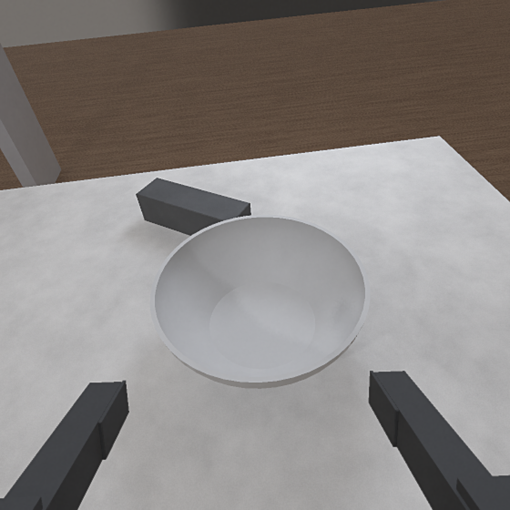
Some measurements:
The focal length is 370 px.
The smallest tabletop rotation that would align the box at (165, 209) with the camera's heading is 58 degrees.
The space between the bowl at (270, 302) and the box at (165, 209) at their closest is 0.8 inches.
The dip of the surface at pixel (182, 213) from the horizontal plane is 89 degrees.
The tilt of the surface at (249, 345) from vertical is 90 degrees.
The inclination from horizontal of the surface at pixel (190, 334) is 47 degrees.
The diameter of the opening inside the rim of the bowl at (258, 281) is 7.0 inches.
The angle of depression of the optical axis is 44 degrees.
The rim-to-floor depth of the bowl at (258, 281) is 2.2 inches.
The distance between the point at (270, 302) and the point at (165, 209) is 7.1 inches.
